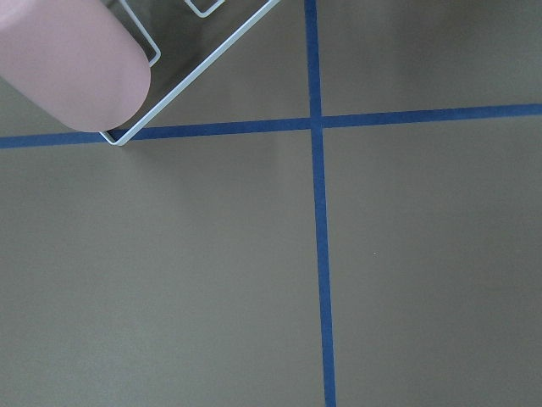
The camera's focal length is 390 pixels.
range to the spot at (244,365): 35.7 cm
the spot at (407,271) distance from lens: 34.7 cm
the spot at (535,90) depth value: 33.3 cm
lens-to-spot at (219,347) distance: 35.6 cm
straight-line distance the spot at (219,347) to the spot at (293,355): 6.7 cm
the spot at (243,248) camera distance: 34.9 cm
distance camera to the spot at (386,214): 34.4 cm
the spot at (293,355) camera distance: 35.5 cm
